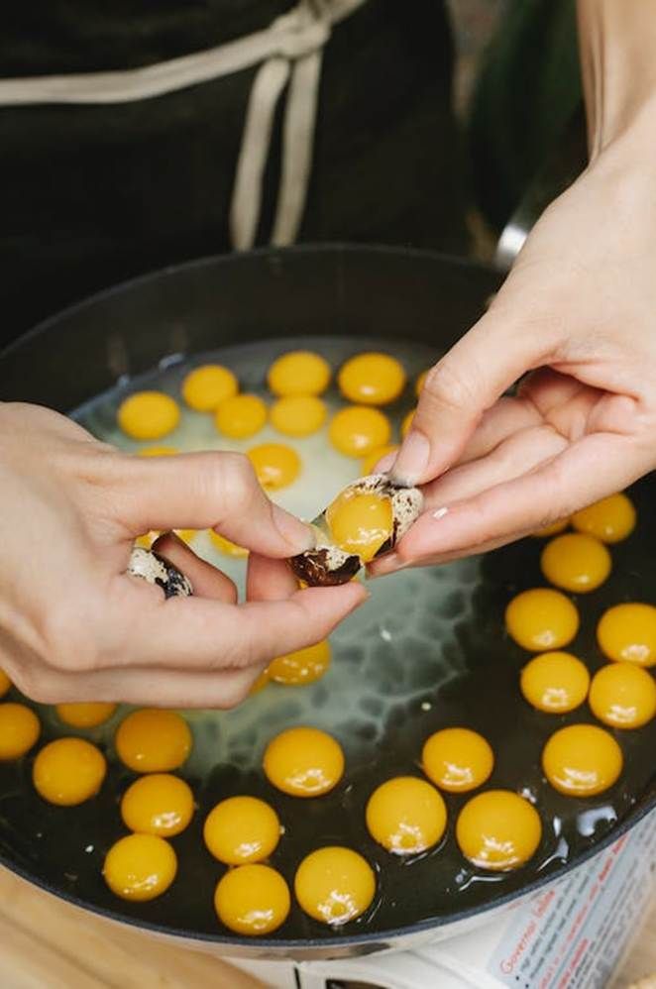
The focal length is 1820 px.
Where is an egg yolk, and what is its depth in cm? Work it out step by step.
Pixel: (498, 830)
Edges: (456, 829), (541, 831)
Apparent size = sqrt((541 - 456)^2 + (831 - 829)^2) = 85 px
Real size ≈ 2.7 cm
Depth = focal length * real size / apparent size = 1820 * 2.7 / 85 = 57.8 cm
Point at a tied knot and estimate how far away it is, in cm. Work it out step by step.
Pixel: (300, 34)
Edges: (275, 45), (328, 20)
Apparent size = sqrt((328 - 275)^2 + (45 - 20)^2) = 59 px
Real size ≈ 2.2 cm
Depth = focal length * real size / apparent size = 1820 * 2.2 / 59 = 67.9 cm
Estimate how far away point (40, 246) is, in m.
0.732
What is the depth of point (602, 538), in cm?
64.7
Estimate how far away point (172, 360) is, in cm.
71.1
